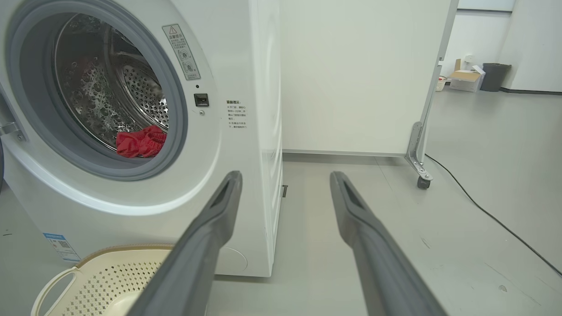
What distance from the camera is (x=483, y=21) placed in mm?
2282

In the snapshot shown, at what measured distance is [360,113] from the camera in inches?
36.22

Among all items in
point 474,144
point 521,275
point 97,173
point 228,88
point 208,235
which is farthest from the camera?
point 474,144

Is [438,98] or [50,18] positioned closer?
[50,18]

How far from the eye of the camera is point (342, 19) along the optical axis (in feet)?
2.47

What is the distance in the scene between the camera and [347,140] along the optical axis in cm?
99.0

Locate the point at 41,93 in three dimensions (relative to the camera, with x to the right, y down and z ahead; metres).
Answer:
(-0.441, -0.120, 0.385)

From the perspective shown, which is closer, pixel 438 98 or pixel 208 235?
pixel 208 235

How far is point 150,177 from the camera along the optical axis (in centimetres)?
42.9

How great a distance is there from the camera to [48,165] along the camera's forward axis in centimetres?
43.1

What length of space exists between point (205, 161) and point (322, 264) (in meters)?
0.42

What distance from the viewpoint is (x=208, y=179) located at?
39.7cm

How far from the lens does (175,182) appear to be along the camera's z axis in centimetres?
42.8

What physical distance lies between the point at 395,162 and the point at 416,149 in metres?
0.13

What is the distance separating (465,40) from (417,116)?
2349 mm

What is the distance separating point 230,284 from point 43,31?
0.62 m

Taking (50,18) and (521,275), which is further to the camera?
(521,275)

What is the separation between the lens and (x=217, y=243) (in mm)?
75

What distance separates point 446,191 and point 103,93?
4.029ft

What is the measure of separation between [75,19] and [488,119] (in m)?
2.27

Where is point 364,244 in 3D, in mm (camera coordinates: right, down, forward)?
(26, 27, 72)

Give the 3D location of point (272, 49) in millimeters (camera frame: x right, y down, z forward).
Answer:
(-17, -220, 456)

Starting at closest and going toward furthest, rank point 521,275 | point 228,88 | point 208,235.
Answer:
point 208,235, point 228,88, point 521,275
